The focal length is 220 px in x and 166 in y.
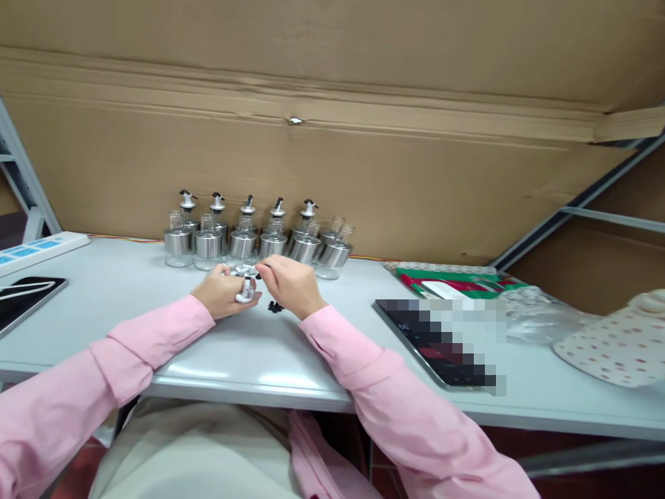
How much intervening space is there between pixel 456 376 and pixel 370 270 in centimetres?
28.4

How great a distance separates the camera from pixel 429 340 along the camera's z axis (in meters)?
0.39

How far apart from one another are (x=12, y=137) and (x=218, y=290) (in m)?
0.55

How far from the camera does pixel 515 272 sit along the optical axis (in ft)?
2.62

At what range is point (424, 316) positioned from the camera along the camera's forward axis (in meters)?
0.41

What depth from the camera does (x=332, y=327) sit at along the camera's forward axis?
0.917 ft

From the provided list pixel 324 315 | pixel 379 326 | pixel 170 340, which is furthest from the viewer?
pixel 379 326

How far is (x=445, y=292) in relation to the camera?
56.6 cm

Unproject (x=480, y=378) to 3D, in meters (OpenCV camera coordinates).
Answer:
(0.168, 0.212, 0.365)

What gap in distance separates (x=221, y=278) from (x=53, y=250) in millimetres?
390

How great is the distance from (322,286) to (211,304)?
26.7cm

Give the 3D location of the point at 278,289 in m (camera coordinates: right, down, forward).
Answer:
(-0.064, 0.065, 0.263)

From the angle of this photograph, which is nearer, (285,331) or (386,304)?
(285,331)

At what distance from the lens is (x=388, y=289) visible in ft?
1.70

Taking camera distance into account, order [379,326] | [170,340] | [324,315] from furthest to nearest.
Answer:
[379,326] → [324,315] → [170,340]

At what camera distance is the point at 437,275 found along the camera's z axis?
0.64 meters

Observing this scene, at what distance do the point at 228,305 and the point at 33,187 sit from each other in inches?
21.80

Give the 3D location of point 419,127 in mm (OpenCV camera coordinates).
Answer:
(138, -284, 470)

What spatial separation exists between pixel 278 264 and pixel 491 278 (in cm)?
60.4

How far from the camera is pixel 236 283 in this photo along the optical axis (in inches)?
10.31

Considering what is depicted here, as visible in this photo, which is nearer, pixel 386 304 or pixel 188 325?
pixel 188 325

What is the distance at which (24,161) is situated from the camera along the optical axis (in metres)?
0.24
